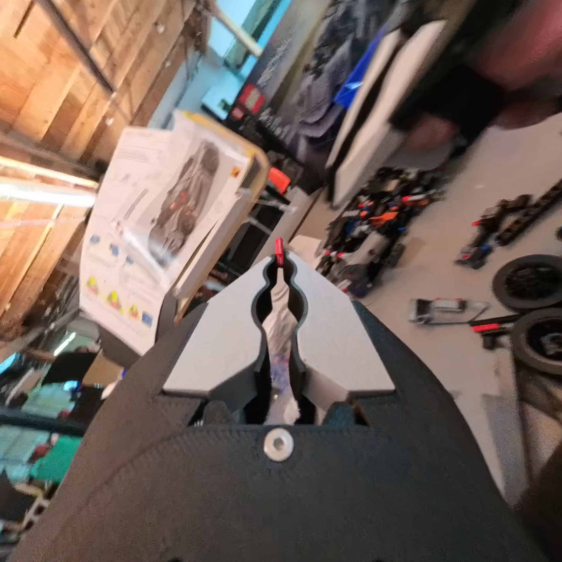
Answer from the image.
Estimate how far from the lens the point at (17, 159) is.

2.83 m

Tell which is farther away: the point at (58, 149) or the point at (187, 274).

The point at (58, 149)

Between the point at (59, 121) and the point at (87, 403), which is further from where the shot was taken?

The point at (59, 121)

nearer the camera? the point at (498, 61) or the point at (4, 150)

The point at (498, 61)

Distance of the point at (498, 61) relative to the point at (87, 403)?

3.25 m

